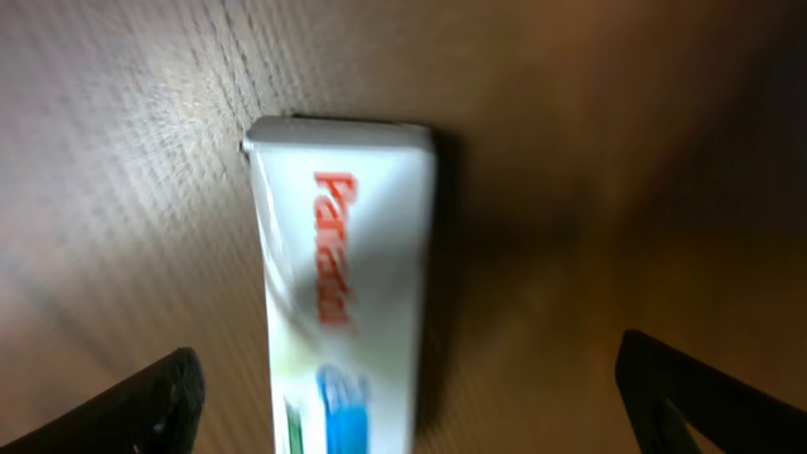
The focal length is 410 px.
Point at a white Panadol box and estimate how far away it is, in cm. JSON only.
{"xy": [343, 172], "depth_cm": 10.4}
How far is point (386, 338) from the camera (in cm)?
12.4
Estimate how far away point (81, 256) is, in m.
0.149
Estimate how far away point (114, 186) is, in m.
0.138
